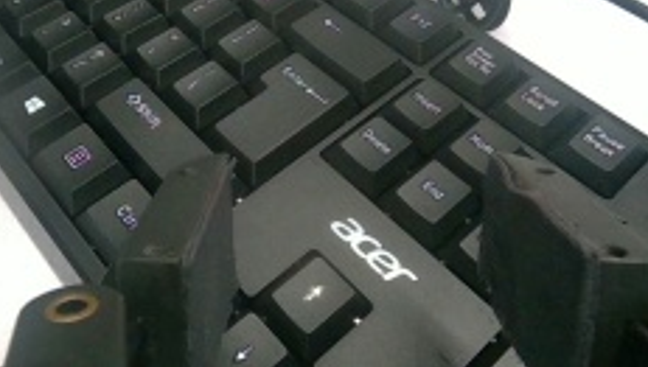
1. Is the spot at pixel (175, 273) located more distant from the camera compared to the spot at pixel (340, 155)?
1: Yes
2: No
2
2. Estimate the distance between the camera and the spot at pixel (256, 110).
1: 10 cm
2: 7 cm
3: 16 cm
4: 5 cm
3
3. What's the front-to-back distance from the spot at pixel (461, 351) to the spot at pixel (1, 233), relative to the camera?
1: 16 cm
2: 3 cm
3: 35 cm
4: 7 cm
2
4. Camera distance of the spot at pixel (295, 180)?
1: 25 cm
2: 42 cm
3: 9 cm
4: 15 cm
4
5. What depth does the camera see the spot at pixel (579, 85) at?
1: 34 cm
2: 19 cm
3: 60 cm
2
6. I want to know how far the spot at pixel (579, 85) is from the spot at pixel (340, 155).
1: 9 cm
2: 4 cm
1
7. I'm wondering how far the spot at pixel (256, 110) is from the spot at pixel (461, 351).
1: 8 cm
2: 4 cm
1
